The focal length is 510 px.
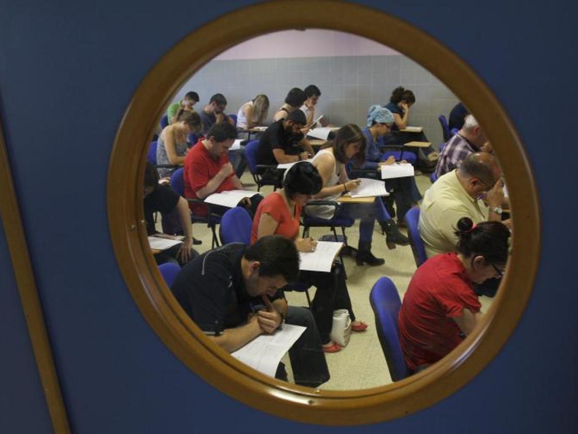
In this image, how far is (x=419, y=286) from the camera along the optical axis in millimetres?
1899

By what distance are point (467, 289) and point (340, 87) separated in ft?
17.2

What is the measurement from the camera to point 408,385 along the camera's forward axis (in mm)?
1224

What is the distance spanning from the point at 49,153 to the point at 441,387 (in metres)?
1.12

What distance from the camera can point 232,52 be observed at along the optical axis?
696 cm

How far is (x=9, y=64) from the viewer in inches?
49.0

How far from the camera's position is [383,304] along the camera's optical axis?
5.89 feet

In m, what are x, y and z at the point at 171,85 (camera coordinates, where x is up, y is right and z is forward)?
(0.30, -0.27, 1.18)

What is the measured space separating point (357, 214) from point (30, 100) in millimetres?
2684

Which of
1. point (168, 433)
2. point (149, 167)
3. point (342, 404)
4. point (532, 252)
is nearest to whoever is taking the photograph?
point (532, 252)

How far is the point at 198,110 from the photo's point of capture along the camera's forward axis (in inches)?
291

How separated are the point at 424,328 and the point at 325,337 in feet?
3.53

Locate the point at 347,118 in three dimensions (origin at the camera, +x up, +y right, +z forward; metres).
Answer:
(1.31, 0.78, 6.80)

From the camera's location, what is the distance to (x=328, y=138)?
5.98 m

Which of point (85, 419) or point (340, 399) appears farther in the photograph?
point (85, 419)

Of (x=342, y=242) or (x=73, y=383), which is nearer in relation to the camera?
(x=73, y=383)

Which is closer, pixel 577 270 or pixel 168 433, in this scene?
pixel 577 270

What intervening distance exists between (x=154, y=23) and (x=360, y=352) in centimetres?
222

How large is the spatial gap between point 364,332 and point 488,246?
1371mm

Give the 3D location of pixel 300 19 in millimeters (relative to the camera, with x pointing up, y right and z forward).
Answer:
(401, 22, 1037)

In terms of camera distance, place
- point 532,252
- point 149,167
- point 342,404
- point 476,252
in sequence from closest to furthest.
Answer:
1. point 532,252
2. point 342,404
3. point 476,252
4. point 149,167

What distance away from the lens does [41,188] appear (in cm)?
134

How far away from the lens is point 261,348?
71.8 inches
